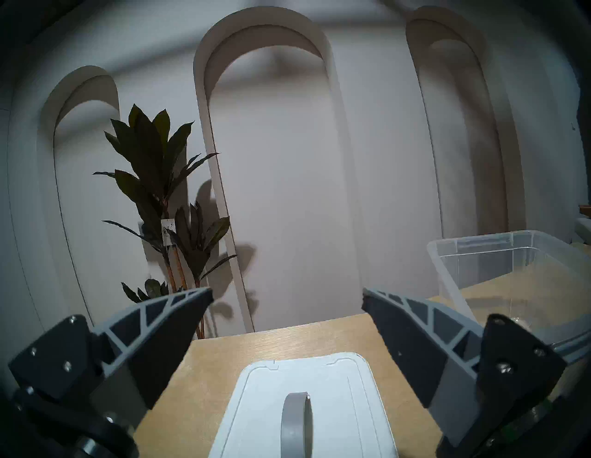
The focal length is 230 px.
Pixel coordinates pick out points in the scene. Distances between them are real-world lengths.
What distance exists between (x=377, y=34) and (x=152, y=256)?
6.419ft

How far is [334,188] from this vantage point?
1.462m

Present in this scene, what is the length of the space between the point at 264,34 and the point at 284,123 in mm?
653

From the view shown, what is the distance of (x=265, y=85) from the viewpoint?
1382mm

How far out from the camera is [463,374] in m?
0.050

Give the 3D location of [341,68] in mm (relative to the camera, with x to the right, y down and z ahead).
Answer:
(286, -927, 1210)

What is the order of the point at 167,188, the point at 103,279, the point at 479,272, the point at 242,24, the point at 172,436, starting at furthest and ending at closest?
1. the point at 103,279
2. the point at 242,24
3. the point at 167,188
4. the point at 479,272
5. the point at 172,436

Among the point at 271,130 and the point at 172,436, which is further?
the point at 271,130

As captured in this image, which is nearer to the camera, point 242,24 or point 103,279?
point 242,24

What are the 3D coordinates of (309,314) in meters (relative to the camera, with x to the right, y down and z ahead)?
(0.121, 0.608, 1.550)

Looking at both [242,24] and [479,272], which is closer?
[479,272]

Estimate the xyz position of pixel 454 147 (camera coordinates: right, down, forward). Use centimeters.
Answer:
(118.2, -58.6, 148.7)

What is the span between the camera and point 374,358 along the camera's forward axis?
0.343 meters

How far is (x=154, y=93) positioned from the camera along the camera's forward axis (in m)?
1.169

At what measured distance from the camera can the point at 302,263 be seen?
4.947ft

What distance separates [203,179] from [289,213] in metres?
0.563

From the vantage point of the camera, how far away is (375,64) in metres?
1.213

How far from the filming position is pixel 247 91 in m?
1.383

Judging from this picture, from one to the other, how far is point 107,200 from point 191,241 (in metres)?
0.826

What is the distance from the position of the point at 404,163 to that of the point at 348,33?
859mm

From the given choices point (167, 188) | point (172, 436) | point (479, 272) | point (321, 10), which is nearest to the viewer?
point (172, 436)

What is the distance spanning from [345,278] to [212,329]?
929 millimetres

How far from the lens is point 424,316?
77 millimetres
